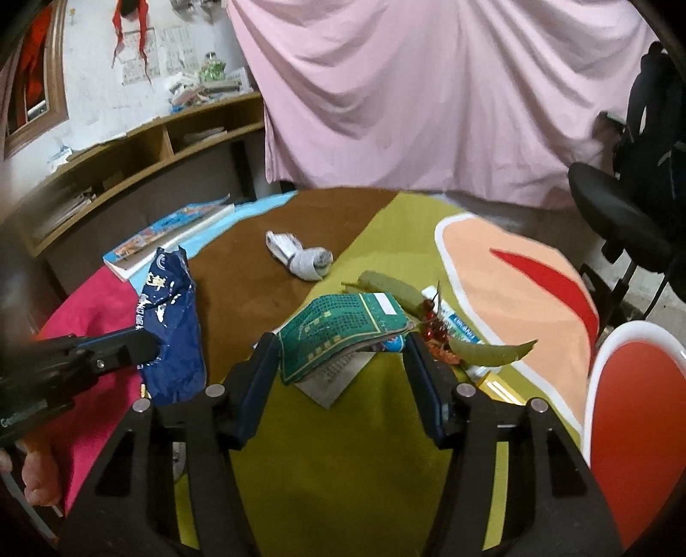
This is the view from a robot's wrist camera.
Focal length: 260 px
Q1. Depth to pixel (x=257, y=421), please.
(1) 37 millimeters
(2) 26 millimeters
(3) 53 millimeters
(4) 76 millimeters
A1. (4) 76 millimeters

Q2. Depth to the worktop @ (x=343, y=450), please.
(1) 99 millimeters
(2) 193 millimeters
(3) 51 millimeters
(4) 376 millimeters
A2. (1) 99 millimeters

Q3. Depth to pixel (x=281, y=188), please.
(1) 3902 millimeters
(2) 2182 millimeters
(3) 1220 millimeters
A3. (3) 1220 millimeters

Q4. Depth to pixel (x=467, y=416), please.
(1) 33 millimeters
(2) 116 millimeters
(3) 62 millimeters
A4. (3) 62 millimeters

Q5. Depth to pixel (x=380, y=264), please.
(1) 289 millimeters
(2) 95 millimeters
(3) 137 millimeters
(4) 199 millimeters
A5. (4) 199 millimeters

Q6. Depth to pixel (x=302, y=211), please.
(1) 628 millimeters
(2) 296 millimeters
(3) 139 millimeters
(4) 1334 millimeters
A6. (2) 296 millimeters

